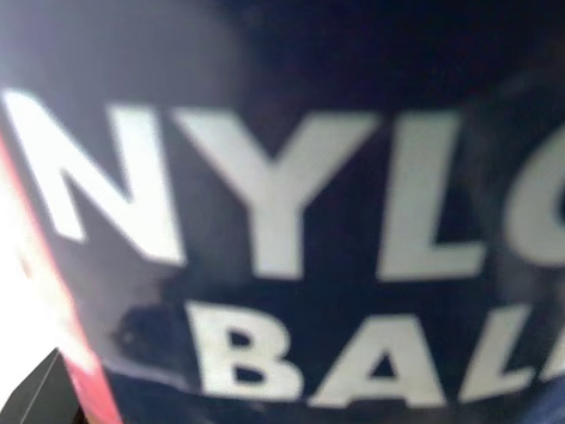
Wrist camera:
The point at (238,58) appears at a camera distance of 0.03 m.
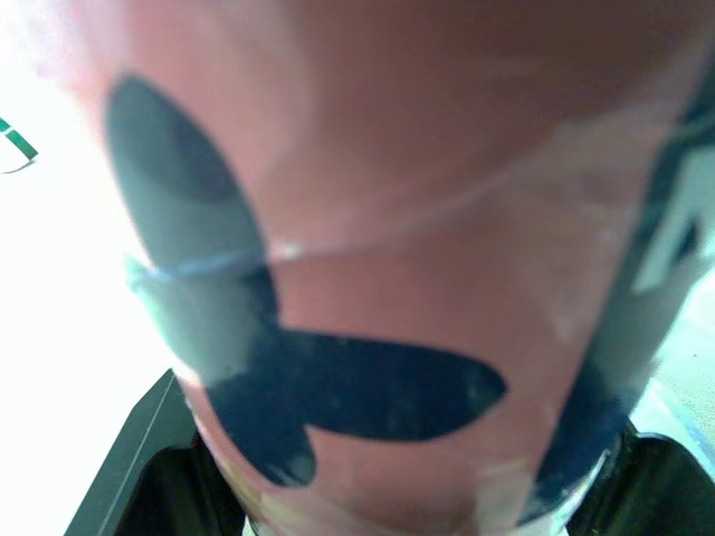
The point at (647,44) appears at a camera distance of 0.04 m.
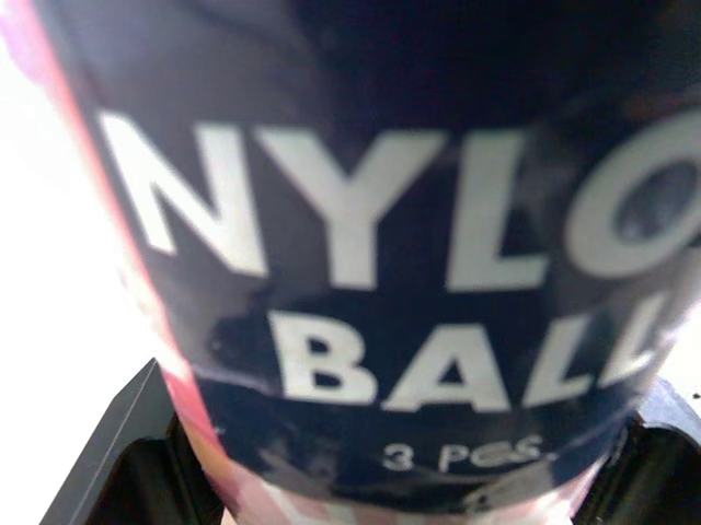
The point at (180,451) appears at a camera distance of 0.06 m.
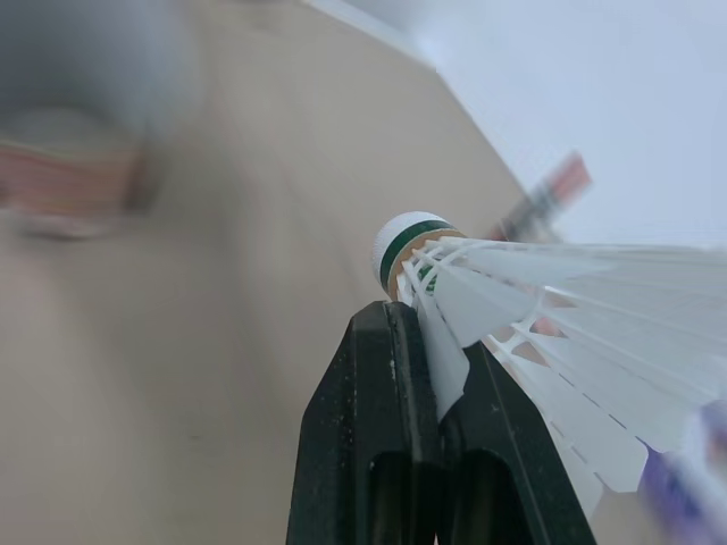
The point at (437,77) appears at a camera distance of 0.85 m.
